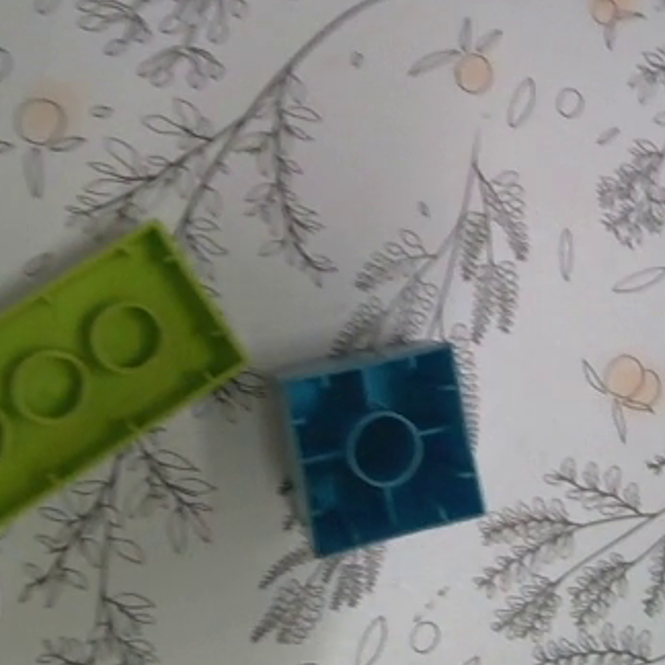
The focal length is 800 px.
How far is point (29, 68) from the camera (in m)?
0.16
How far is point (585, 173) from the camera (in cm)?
17.5
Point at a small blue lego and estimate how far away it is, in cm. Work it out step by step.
Position in the image: (374, 421)
Opposite edges: (295, 464), (466, 430)
Span in pixels = sqrt((466 - 295)**2 + (464 - 430)**2) = 174 px
Real span ~ 3.2 cm
Depth = focal length * real span / span in pixels = 800 * 3.2 / 174 = 14.7 cm
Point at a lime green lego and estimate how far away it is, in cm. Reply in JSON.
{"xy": [64, 378], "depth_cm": 14.6}
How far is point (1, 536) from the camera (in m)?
0.15
